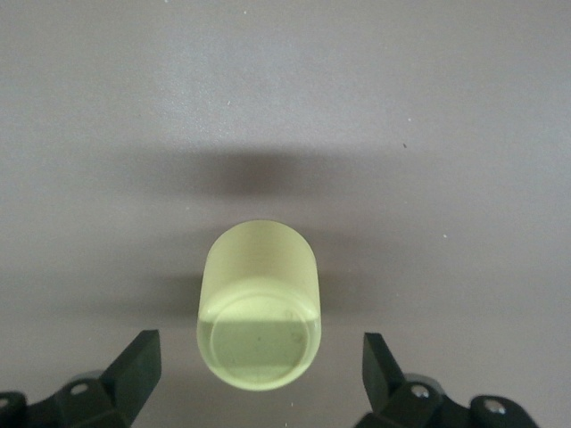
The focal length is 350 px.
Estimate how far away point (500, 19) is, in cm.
21.6
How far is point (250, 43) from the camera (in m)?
0.209
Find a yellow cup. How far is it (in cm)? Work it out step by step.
Position in the image: (259, 333)
Opposite edges: (199, 305), (319, 305)
Size in pixels = 319 - 199 = 120 px
Actual size ≈ 5.5 cm
Depth = focal length * actual size / size in pixels = 350 * 5.5 / 120 = 16.0 cm
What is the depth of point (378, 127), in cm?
22.3
